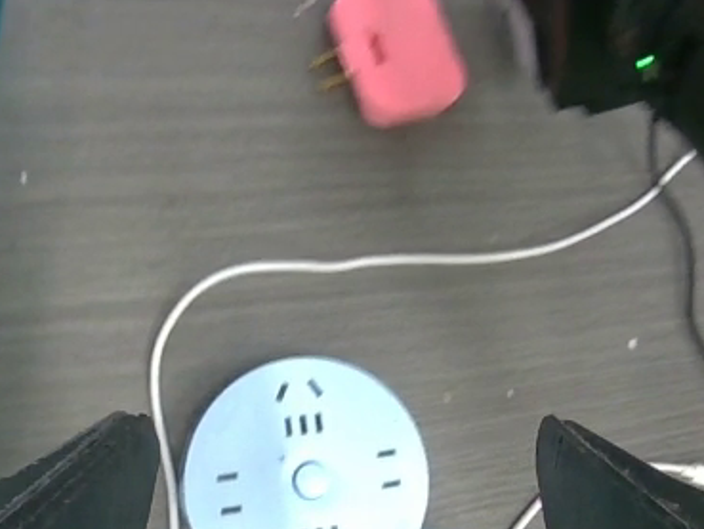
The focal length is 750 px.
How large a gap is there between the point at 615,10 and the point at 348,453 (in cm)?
18.6

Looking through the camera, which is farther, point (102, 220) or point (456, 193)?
point (456, 193)

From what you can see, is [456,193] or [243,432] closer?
[243,432]

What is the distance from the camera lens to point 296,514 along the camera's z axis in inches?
11.22

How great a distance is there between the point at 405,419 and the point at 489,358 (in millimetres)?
74

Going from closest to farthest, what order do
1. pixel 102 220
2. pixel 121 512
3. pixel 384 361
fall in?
pixel 121 512 < pixel 102 220 < pixel 384 361

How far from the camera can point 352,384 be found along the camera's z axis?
12.07 inches

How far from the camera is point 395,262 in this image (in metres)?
0.361

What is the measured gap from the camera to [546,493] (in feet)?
0.456

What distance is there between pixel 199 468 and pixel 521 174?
22.4 centimetres

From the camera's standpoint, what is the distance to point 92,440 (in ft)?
0.417

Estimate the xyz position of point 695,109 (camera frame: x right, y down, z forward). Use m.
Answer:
(0.095, -0.042, 0.209)

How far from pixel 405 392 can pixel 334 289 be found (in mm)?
58

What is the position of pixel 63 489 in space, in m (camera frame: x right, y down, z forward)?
(-0.040, 0.031, 0.102)

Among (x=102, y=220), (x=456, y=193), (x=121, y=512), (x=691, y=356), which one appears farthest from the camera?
(x=691, y=356)

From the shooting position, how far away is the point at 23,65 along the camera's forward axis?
32.6 centimetres

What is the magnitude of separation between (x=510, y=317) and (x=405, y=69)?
0.426 ft

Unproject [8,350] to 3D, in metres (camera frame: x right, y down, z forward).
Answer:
(-0.137, 0.034, 0.297)

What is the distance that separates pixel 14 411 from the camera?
11.49 inches

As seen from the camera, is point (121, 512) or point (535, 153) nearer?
point (121, 512)

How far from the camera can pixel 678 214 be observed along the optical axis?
424 mm

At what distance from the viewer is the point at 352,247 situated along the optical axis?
0.355 meters

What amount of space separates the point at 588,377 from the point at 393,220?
0.130m
